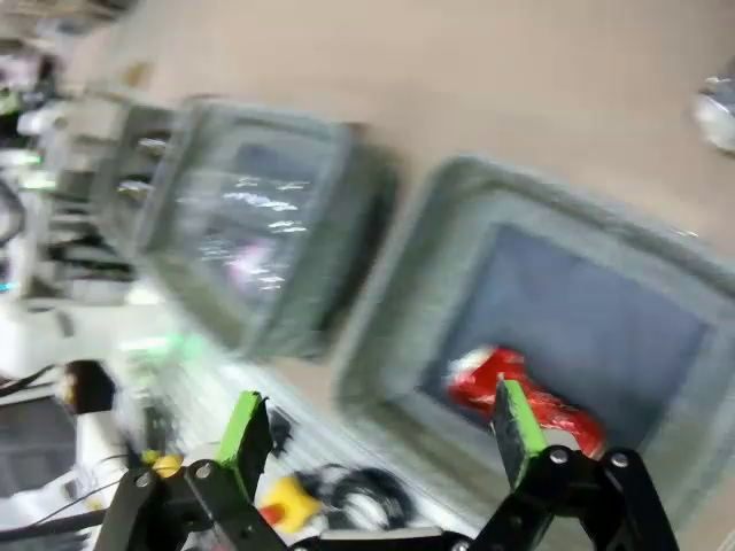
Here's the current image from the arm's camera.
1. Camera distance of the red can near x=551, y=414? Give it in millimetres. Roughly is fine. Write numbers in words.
Two hundred sixty-nine millimetres.
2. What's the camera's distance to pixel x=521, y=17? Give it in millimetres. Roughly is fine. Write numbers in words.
Three hundred thirty-two millimetres.
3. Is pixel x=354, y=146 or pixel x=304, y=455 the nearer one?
Pixel x=354, y=146.
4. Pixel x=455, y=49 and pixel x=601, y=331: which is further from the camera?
Pixel x=455, y=49.
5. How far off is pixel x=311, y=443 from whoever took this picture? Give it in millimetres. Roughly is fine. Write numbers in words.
Six hundred twelve millimetres.
